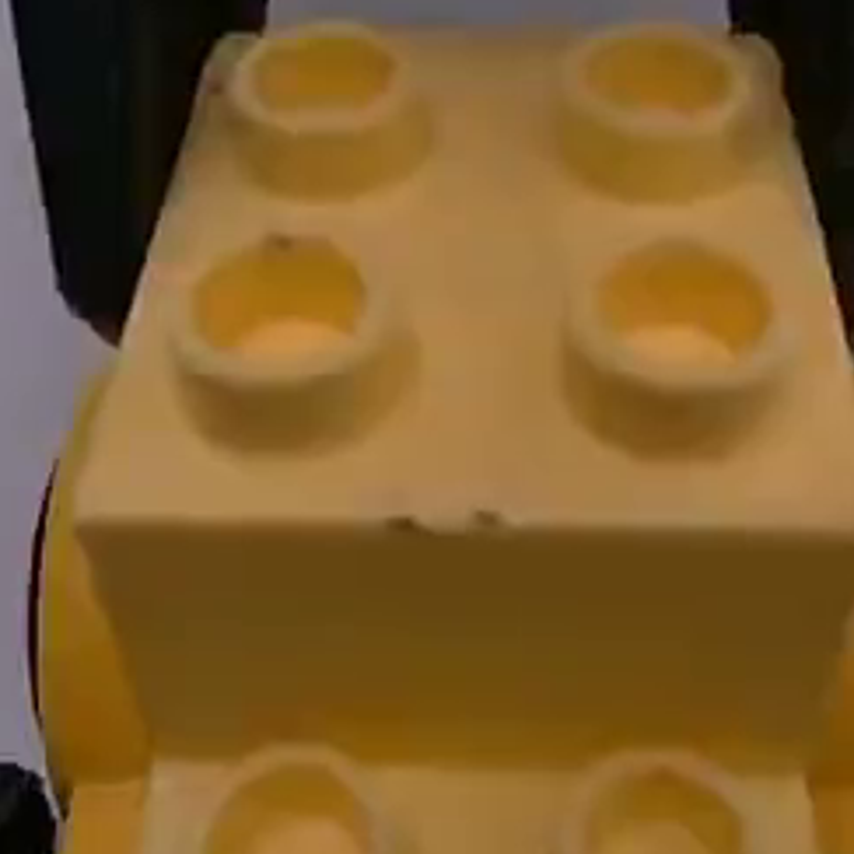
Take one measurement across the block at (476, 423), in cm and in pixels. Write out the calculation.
Physical span ≈ 4.0 cm
Edge pixels: (473, 760), (480, 32)
Apparent span = sqrt((480 - 473)^2 + (760 - 32)^2) = 728 px
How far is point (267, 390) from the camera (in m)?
0.059
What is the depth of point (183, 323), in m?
0.062
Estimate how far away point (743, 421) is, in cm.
6.0
